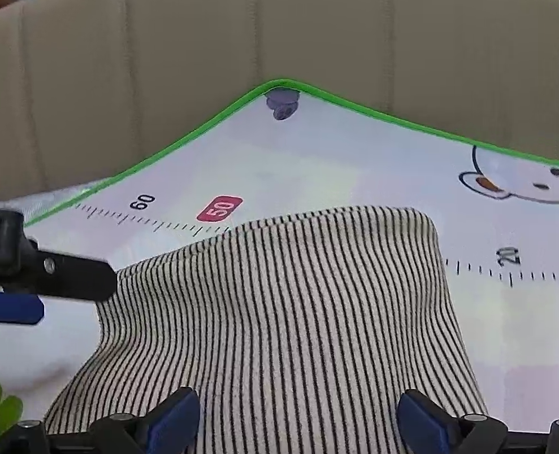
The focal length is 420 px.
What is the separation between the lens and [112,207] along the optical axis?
47.0 centimetres

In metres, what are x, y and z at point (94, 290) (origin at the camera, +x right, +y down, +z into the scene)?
(-0.077, 0.024, 0.163)

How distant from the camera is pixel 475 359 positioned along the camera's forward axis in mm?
240

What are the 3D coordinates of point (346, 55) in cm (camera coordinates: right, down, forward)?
(8.8, -24.1, 54.8)

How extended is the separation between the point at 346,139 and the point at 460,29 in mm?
242

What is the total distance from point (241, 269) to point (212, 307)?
0.018 metres

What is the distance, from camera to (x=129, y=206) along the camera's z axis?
468mm

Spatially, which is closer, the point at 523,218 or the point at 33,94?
the point at 523,218

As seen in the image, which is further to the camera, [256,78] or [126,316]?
[256,78]

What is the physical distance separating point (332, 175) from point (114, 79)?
1.145ft

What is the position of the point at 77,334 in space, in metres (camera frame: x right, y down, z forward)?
(-0.154, 0.075, 0.287)

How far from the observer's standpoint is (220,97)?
57.4 centimetres

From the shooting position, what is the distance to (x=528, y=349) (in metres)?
0.240

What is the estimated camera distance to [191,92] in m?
0.573

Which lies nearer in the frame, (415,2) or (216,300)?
(216,300)

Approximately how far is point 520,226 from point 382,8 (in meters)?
0.345

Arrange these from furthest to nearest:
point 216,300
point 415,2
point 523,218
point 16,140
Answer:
point 16,140, point 415,2, point 523,218, point 216,300

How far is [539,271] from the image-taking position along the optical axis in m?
0.314

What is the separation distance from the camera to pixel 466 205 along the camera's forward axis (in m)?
0.432

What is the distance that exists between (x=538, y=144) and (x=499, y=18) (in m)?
0.208

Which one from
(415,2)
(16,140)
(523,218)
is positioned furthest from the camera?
(16,140)

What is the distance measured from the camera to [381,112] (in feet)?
1.847

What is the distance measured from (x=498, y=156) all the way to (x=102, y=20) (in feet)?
1.936
